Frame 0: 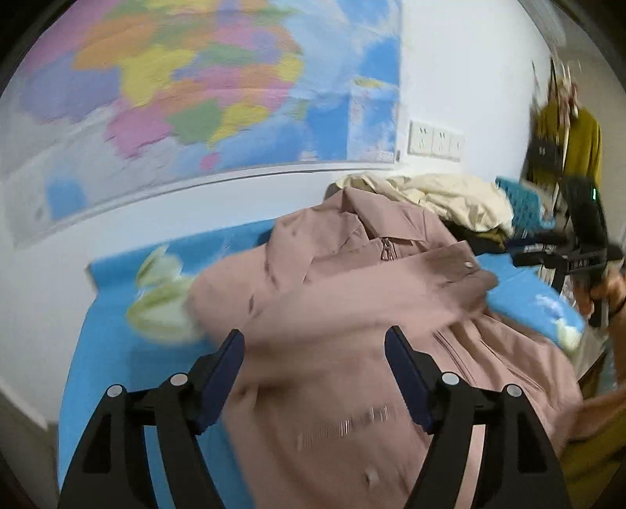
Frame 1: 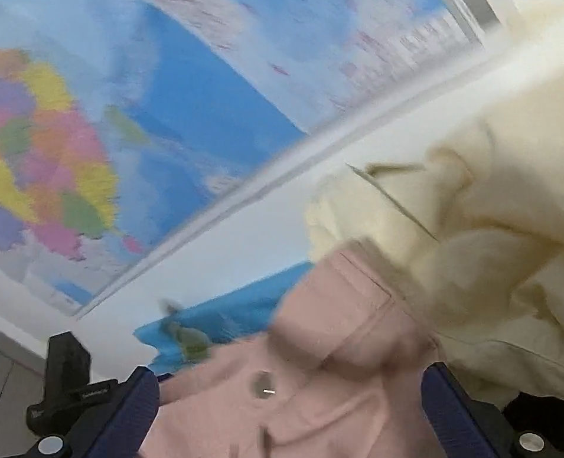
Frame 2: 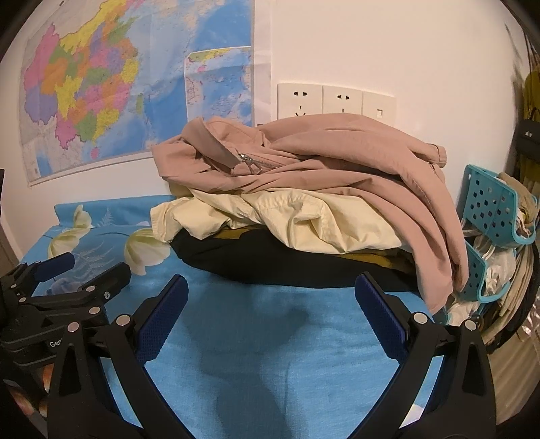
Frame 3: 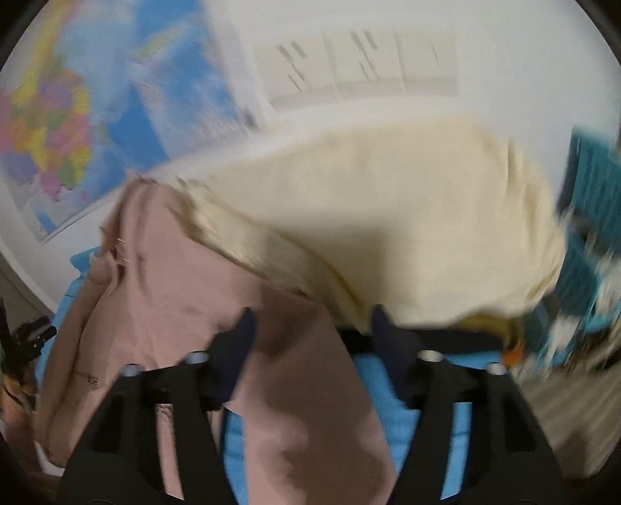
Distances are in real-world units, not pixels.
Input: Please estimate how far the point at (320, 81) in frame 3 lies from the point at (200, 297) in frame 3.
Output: approx 25.6 centimetres
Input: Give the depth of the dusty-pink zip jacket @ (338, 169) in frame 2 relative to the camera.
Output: It's about 26.7 centimetres away.
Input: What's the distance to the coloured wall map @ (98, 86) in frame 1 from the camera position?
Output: The depth is 25.0 centimetres.
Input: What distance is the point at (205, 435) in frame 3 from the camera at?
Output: The point at (205, 435) in frame 3 sits about 4.3 centimetres away.
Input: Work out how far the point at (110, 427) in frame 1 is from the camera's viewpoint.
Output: 7.1 centimetres from the camera.
